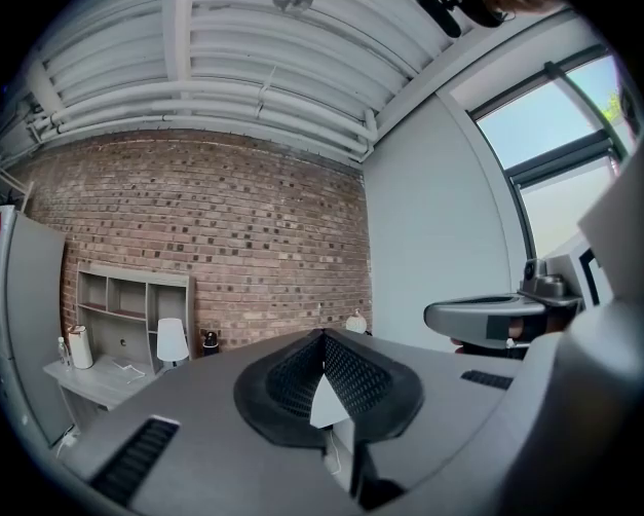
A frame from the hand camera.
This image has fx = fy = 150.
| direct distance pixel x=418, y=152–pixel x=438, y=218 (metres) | 0.608 |
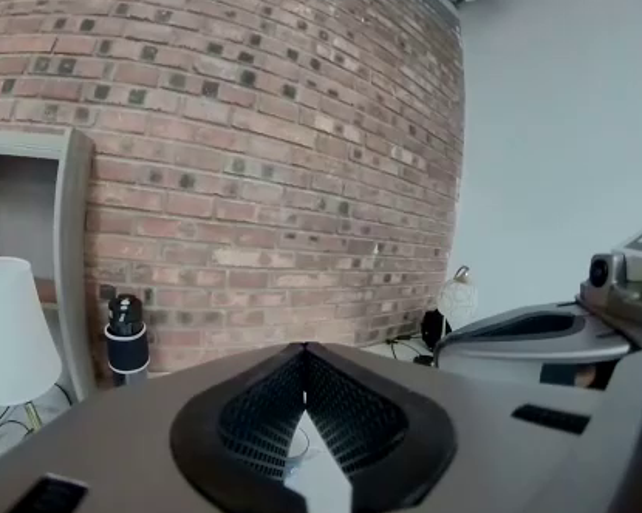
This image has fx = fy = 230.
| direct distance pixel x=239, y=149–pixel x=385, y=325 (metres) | 0.835 |
